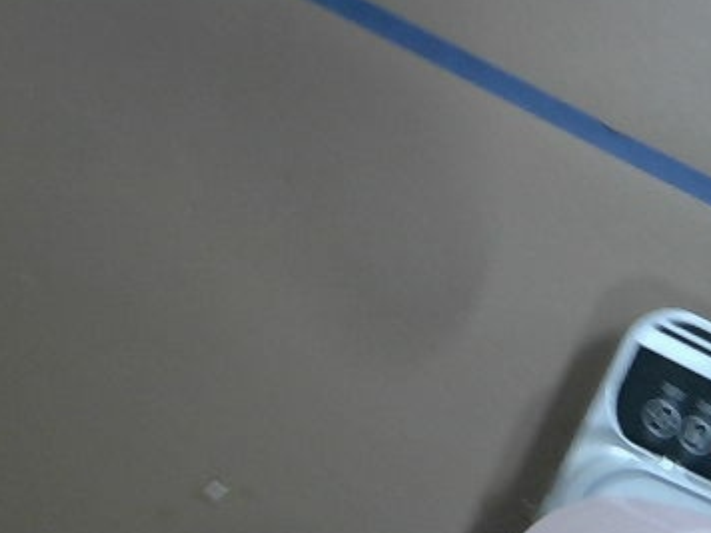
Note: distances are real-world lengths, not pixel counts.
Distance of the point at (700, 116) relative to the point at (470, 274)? Best guess: 109 mm.
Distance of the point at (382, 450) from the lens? It's roughly 338 mm from the lens.
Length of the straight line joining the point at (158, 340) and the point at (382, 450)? About 88 mm.
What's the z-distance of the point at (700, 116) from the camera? It's roughly 346 mm from the lens.
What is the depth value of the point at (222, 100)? Roughly 335 mm.
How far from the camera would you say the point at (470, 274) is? It's about 340 mm away.
